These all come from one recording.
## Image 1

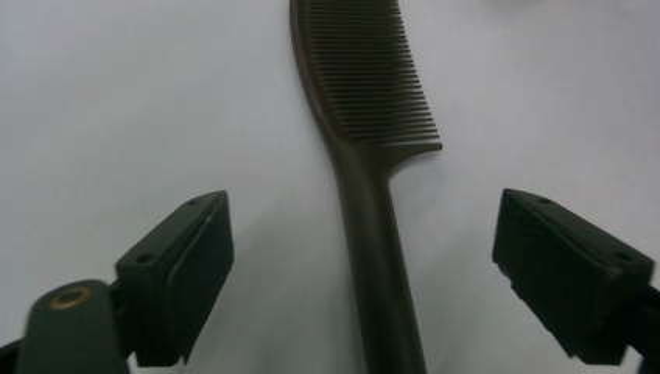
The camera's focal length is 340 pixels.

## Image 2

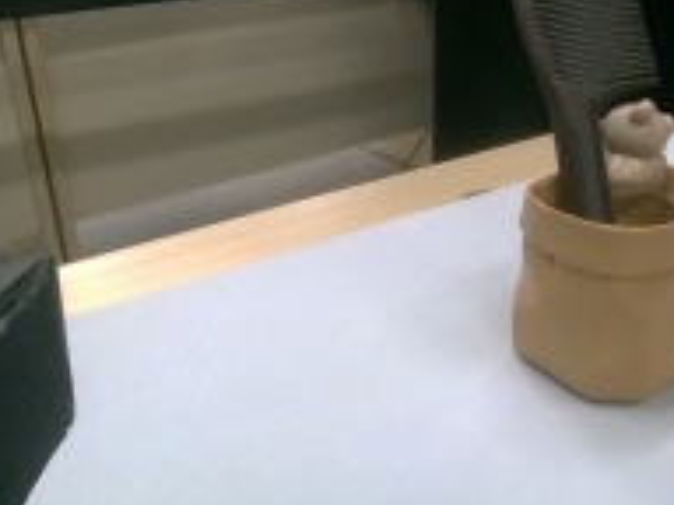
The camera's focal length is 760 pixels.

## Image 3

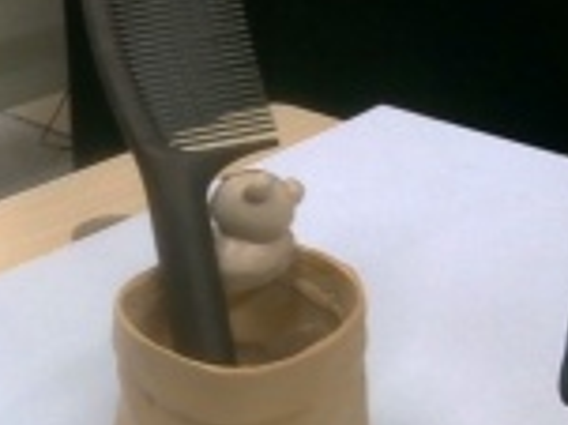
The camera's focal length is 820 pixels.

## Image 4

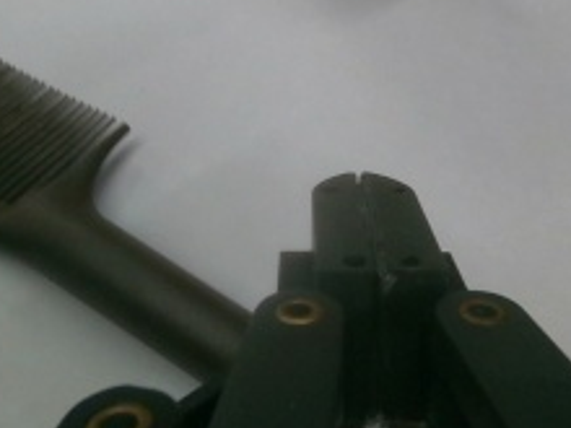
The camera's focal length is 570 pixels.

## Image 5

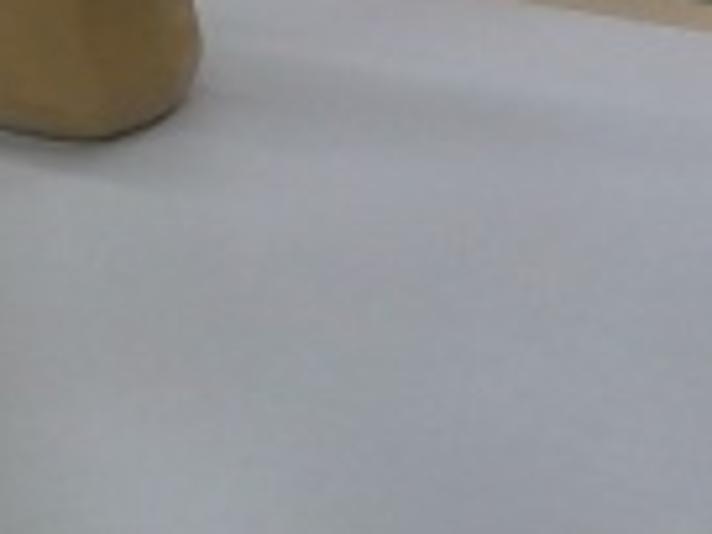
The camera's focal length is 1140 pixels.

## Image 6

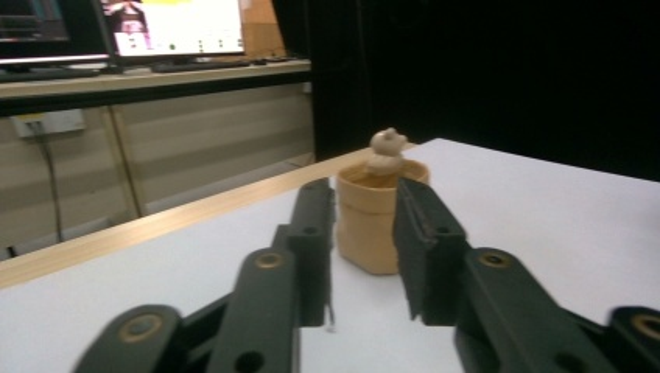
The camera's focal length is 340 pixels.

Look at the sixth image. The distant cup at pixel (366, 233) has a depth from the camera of 0.258m.
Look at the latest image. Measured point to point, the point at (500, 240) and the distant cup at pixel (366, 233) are 0.146m apart.
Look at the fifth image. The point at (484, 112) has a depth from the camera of 0.365m.
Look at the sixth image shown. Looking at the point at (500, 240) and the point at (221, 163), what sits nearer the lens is the point at (500, 240).
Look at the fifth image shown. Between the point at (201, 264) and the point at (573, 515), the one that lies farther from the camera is the point at (201, 264).
